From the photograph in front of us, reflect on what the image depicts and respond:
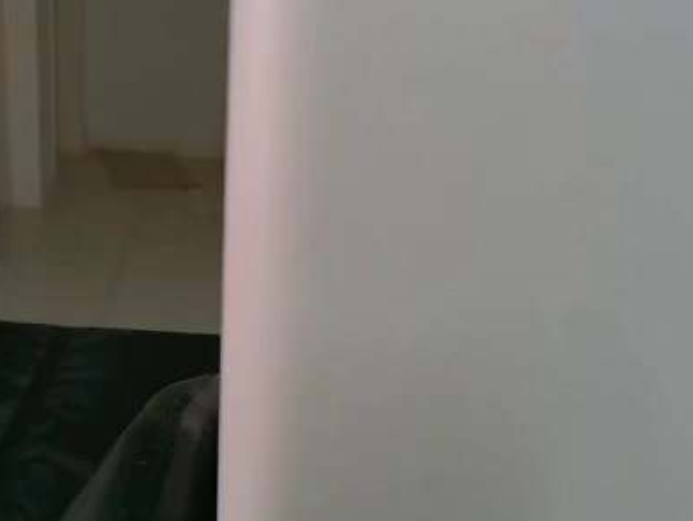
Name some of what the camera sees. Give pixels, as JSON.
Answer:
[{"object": "white panel", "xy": [516, 310]}]

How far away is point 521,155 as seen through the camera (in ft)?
0.178

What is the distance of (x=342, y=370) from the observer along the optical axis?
54mm

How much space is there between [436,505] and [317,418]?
1.2 cm

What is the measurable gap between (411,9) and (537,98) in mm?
11

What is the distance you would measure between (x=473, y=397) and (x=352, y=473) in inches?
0.43

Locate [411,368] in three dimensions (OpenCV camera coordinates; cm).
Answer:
(0.5, 0.8, 5.5)

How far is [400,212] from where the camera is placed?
54 mm

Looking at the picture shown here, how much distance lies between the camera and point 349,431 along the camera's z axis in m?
0.055

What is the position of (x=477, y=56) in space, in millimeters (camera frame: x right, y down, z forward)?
(9, -14, 52)

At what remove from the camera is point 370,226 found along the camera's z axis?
2.14 inches

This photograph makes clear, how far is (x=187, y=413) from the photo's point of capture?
7.2cm

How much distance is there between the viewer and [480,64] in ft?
0.173

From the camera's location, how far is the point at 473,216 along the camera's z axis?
0.055 meters
